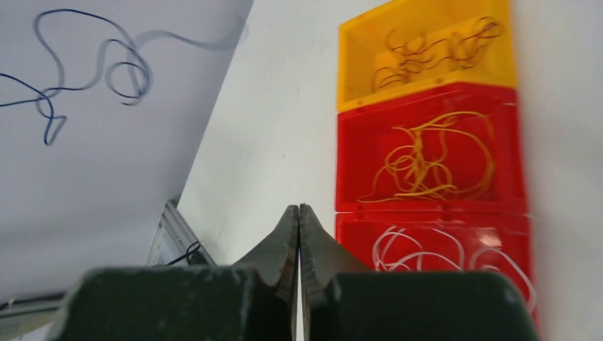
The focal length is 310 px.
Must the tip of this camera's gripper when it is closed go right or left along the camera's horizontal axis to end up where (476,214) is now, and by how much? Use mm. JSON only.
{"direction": "right", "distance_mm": 155}

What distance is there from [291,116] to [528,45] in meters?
0.345

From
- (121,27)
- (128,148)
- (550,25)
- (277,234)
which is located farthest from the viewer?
(128,148)

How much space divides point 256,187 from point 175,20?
0.406 metres

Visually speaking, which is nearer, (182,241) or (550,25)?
(550,25)

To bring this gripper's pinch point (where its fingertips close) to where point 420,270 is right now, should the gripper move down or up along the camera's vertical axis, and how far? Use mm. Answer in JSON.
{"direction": "down", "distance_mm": 93}

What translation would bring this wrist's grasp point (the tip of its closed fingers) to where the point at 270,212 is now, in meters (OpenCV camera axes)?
(-0.055, 0.051, 0.398)

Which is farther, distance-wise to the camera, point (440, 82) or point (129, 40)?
point (129, 40)

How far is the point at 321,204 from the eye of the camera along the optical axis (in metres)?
0.472

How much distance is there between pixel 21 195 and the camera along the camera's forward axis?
0.614 metres

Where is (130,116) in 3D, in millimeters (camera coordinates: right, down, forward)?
(-382, -127, 680)

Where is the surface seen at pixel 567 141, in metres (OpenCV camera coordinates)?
(0.250, -0.030, 0.286)

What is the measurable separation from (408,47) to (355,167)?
179 millimetres

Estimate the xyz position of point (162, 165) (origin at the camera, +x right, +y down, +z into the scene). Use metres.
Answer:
(-0.356, -0.019, 0.781)

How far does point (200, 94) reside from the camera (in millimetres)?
759

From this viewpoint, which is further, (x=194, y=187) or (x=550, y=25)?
(x=194, y=187)

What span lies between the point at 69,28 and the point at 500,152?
2.325ft

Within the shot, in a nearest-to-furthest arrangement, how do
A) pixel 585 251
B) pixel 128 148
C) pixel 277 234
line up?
pixel 277 234, pixel 585 251, pixel 128 148

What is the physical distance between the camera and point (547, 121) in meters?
0.298

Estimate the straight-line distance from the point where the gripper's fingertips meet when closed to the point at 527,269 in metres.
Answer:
0.242

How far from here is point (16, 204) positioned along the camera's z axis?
0.615 m

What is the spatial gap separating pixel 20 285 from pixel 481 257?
0.919m

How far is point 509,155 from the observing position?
0.936 feet

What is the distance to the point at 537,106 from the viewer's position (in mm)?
305

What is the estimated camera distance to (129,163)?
72.6 centimetres

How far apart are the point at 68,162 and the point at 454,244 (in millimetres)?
732

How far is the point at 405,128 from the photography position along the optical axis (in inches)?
15.20
